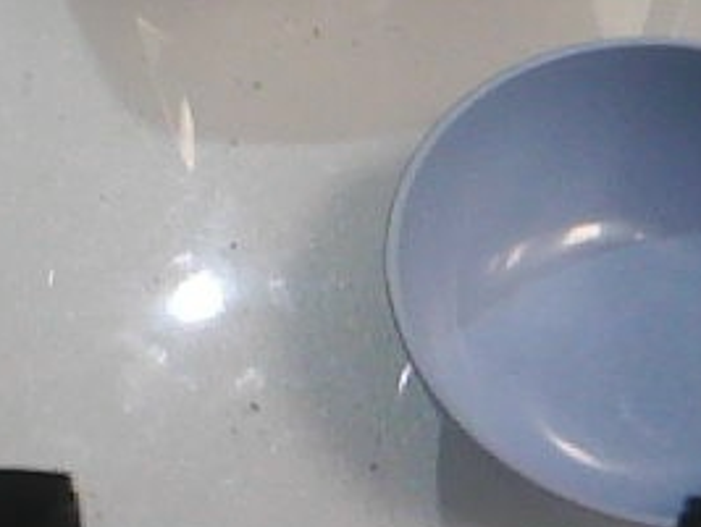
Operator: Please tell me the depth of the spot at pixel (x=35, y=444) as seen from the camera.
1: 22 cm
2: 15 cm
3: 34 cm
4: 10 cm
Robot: 3: 34 cm
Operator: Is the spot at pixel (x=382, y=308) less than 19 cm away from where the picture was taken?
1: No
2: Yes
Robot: 1: No
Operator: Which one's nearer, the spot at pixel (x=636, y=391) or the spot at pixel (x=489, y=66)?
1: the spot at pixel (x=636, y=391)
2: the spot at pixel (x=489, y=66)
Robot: 1: the spot at pixel (x=636, y=391)
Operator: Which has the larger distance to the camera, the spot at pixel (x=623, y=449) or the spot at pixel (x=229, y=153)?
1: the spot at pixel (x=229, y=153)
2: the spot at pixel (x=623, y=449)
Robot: 1: the spot at pixel (x=229, y=153)
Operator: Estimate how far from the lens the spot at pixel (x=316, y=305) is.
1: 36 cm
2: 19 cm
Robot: 1: 36 cm
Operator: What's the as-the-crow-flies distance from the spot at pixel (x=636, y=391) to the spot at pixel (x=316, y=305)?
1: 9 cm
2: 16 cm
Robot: 1: 9 cm
